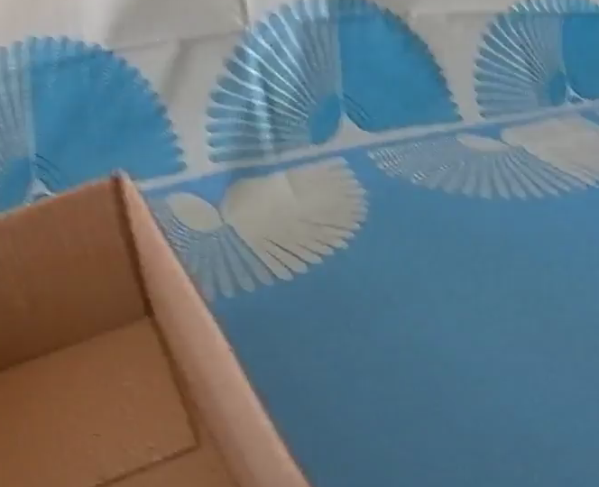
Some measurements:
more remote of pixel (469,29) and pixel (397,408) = pixel (469,29)
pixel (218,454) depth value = 31.9 centimeters
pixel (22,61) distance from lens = 58.9 centimeters
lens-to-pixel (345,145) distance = 69.2 centimeters
